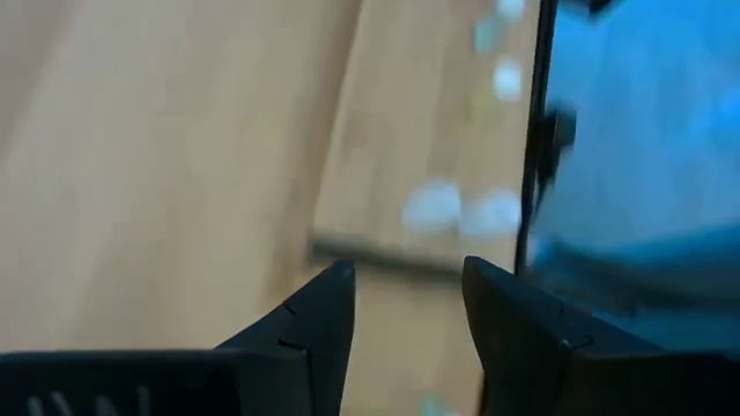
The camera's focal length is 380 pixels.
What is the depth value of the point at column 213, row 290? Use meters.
It's about 0.338 m away.
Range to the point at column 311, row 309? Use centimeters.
The point at column 311, row 309 sits about 7.2 cm away.
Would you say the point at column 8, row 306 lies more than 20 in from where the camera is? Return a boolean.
False
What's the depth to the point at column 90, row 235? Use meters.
Around 0.322 m.
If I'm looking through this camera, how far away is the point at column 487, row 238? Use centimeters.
The point at column 487, row 238 sits about 35.8 cm away.
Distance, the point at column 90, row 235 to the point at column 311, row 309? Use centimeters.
Roughly 34.3 cm in a straight line.
